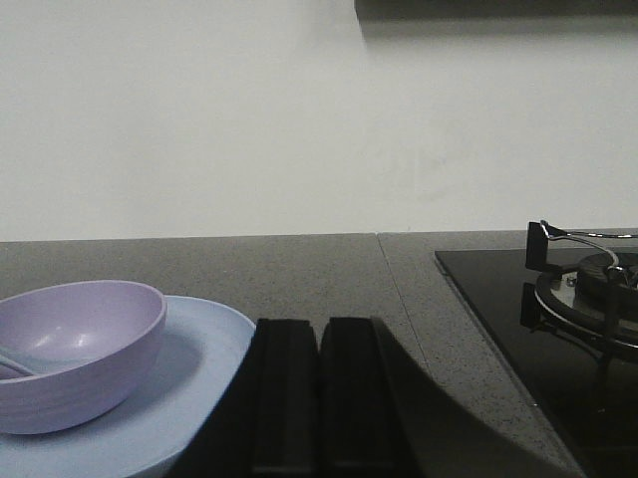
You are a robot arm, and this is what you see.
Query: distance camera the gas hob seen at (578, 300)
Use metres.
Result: 0.44 m.
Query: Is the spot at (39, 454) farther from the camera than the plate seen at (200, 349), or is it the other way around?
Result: The plate seen at (200, 349).
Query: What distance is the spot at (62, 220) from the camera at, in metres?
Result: 0.71 m.
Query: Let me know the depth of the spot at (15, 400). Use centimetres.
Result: 26 cm.
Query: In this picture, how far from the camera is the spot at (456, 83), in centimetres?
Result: 66 cm.
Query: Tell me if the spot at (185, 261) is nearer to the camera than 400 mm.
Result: Nope.
